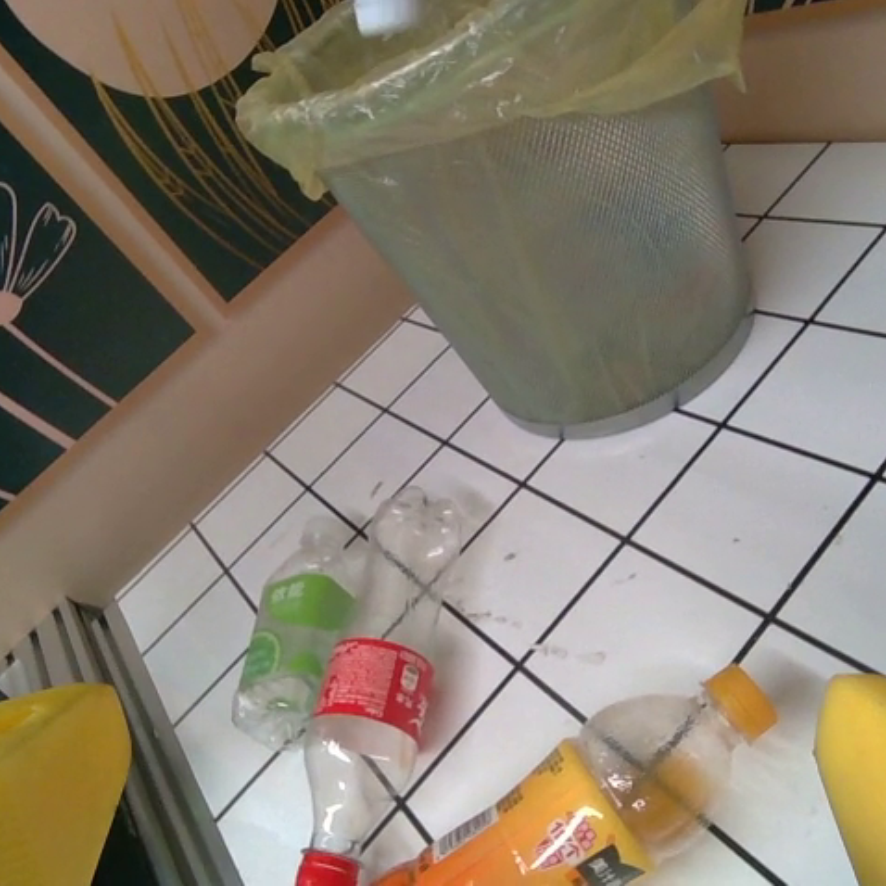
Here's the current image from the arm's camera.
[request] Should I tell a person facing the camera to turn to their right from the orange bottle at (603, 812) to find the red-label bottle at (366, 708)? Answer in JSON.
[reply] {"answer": "yes"}
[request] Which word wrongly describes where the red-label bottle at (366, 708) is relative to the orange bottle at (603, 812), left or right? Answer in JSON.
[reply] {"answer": "right"}
